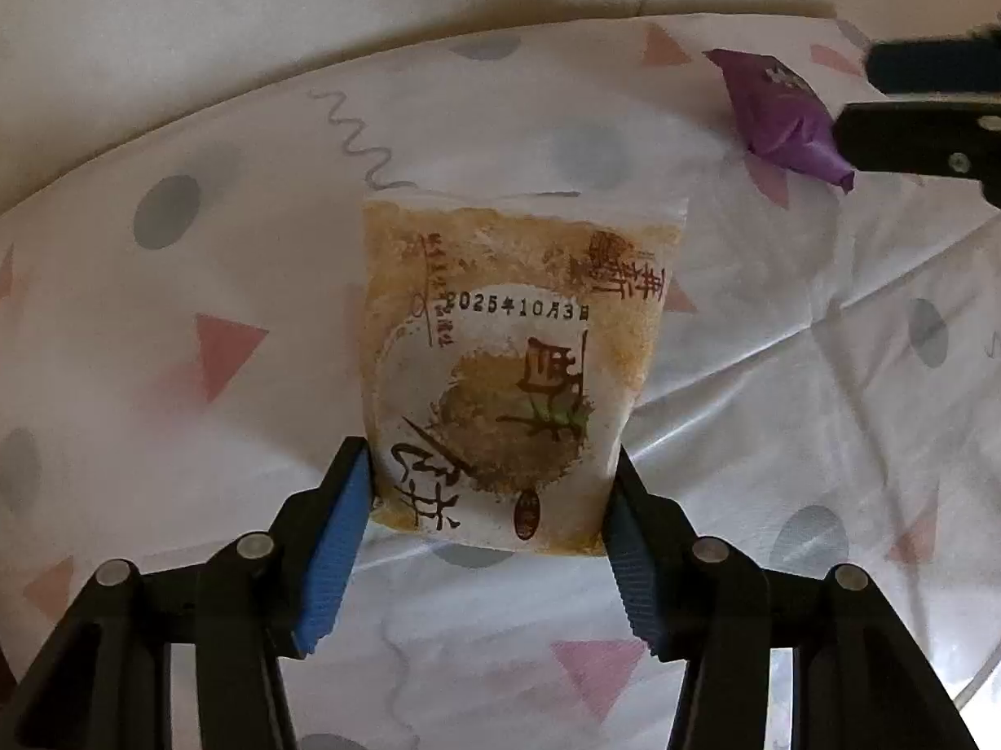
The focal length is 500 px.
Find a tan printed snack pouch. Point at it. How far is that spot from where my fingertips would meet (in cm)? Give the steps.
Where the fingertips would meet: at (476, 442), depth ≈ 13.1 cm
Tan printed snack pouch: at (509, 329), depth ≈ 9.6 cm
Ahead = object depth − fingertip depth = 9.6 − 13.1 = -3.5 cm
Right of the fingertips ≈ 0.6 cm
Down from the fingertips ≈ -3.1 cm
Straight-line distance = √(ahead² + right² + down²) = √((-3.5)² + 0.6² + (-3.1)²) = 4.7 cm
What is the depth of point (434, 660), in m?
0.121
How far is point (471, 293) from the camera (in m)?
0.096
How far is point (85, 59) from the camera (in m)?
0.166
